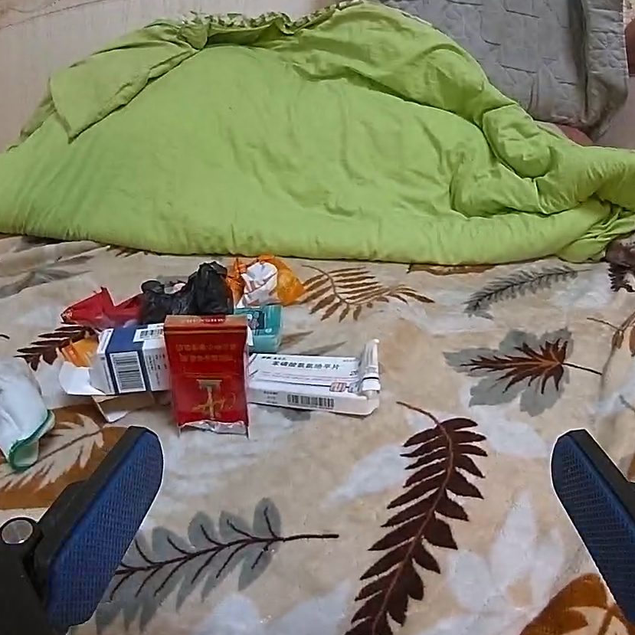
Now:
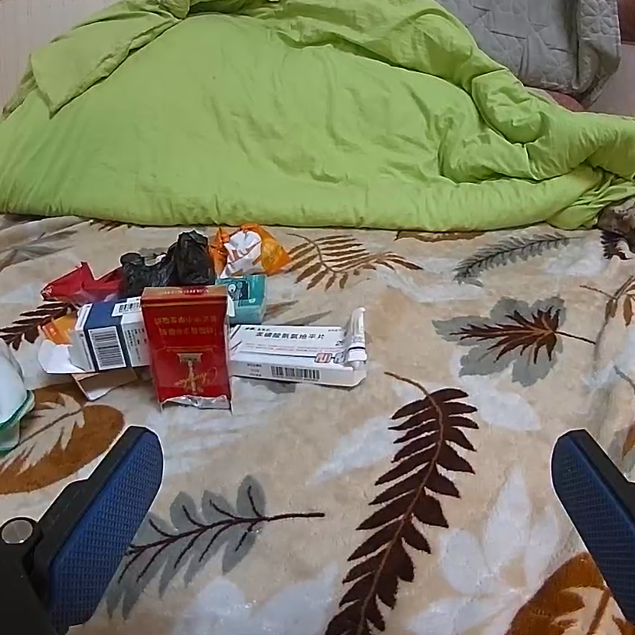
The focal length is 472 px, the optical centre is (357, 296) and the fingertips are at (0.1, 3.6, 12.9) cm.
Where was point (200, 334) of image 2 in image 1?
[220, 361]
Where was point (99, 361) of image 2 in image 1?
[119, 384]
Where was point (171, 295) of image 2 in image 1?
[193, 323]
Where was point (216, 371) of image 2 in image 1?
[234, 397]
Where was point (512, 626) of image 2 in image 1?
out of view
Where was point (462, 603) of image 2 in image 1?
[469, 620]
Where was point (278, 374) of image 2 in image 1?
[294, 402]
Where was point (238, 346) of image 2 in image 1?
[255, 374]
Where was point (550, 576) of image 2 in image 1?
[555, 595]
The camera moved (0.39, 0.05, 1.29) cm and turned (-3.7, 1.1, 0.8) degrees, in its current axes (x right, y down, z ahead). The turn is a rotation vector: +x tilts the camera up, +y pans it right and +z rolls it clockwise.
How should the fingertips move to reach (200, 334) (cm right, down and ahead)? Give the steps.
Same point in image 1: (220, 361)
Lens distortion: too large to triangulate
Estimated depth ≈ 28.4 cm
Right of the camera ≈ -9.8 cm
Down from the camera ≈ 2.4 cm
Offset = (right, down, depth) − fingertips = (-9.8, 2.4, 28.4) − (0.1, 3.6, 12.9) = (-9.9, -1.2, 15.5) cm
If I closed now, would that point be between the fingertips? no
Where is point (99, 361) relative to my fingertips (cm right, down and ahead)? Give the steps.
Same point in image 1: (119, 384)
Lens distortion: too large to triangulate
Estimated depth ≈ 29.3 cm
Right of the camera ≈ -18.1 cm
Down from the camera ≈ 4.5 cm
Offset = (right, down, depth) − fingertips = (-18.1, 4.5, 29.3) − (0.1, 3.6, 12.9) = (-18.2, 0.9, 16.4) cm
If I closed now, would that point be between the fingertips? no
